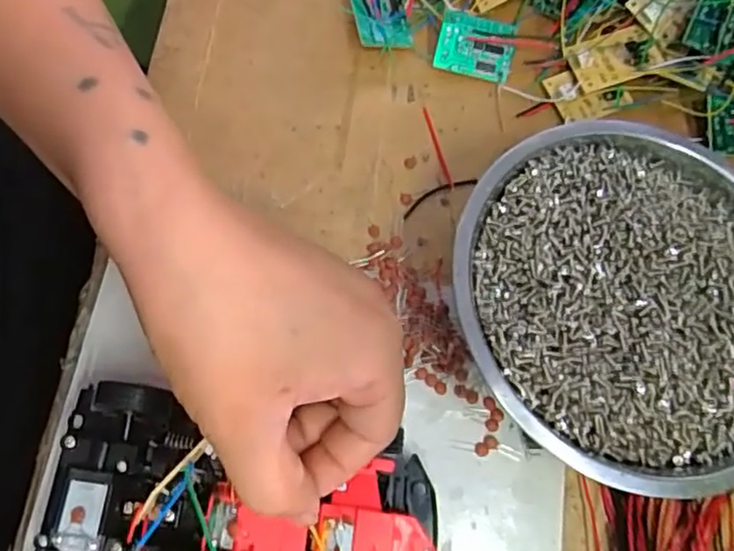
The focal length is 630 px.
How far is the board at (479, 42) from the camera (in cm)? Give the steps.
Opposite edges: (437, 37), (513, 56)
Physical span: about 4.0 cm
Apparent span = sqrt((513 - 437)^2 + (56 - 37)^2) = 78 px
Depth = focal length * physical span / apparent span = 630 * 4.0 / 78 = 32.3 cm
